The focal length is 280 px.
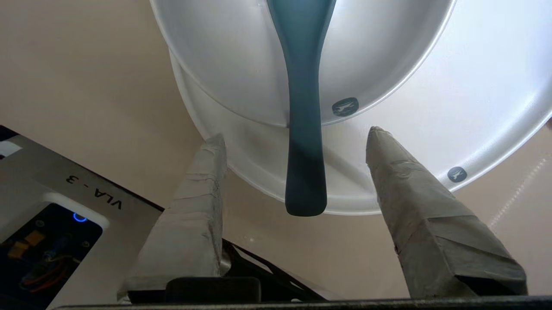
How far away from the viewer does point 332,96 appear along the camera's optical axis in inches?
5.61

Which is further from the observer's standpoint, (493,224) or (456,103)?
(493,224)

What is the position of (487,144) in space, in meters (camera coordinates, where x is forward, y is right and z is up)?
(0.191, 0.146, 0.008)

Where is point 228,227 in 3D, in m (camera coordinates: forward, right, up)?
(0.256, -0.045, -0.066)

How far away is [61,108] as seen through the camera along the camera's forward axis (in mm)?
201

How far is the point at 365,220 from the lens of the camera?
24.4cm

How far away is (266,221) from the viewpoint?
0.252 meters

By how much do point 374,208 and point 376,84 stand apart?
4.74 inches

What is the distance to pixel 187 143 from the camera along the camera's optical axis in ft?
0.704

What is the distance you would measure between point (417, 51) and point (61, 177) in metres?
0.342

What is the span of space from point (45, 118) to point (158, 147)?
0.276 feet

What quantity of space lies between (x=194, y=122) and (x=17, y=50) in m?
0.124

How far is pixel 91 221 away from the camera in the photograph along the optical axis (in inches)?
11.37

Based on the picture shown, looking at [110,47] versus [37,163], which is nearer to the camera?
[110,47]

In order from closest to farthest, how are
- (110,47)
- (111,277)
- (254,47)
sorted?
(254,47) < (110,47) < (111,277)

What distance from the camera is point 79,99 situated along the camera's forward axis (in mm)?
197

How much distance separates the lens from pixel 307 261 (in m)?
0.277
